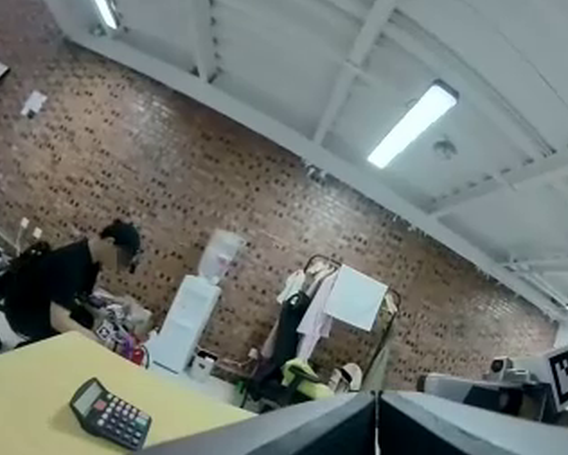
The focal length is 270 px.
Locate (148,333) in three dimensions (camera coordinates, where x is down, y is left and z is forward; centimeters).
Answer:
(90.5, 125.9, 238.0)

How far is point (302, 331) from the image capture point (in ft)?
7.357

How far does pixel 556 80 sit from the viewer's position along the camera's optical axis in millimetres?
1074

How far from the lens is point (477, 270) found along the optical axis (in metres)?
3.066

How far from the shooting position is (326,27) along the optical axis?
192.2 cm

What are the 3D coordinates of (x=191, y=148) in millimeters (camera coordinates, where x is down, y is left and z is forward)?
(-852, 1019, 3042)

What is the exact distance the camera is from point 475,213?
2816 millimetres

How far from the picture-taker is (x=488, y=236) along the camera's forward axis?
3.043 meters

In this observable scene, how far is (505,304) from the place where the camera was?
9.864 feet

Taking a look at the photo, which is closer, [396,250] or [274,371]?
[274,371]

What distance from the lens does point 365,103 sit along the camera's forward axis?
2.412 metres

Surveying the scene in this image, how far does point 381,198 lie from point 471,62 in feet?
6.102

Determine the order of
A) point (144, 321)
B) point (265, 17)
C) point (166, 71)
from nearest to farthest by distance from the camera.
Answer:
point (265, 17) → point (144, 321) → point (166, 71)

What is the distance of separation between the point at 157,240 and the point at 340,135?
2.276 m

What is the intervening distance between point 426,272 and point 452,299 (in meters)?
0.539

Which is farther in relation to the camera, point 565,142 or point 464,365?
point 464,365

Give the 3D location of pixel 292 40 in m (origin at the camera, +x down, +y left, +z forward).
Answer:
(-1.631, 0.015, 2.227)

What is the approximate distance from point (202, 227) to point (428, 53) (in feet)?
8.323

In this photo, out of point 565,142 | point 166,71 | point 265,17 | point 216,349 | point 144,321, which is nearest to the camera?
point 565,142

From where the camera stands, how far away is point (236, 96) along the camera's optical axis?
10.696 ft

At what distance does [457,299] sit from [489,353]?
3.443 ft

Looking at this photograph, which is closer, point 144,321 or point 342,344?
point 144,321

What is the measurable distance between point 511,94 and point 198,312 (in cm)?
303.8
